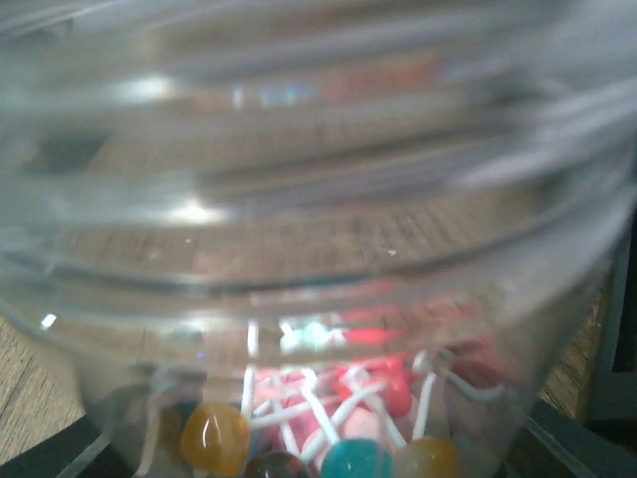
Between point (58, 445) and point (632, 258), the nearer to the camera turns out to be point (58, 445).
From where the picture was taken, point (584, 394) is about nine centimetres away.
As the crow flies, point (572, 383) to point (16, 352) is twenty centimetres.
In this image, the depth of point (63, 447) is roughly five centimetres.
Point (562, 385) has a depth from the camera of thirteen centimetres.
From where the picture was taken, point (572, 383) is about thirteen centimetres away.
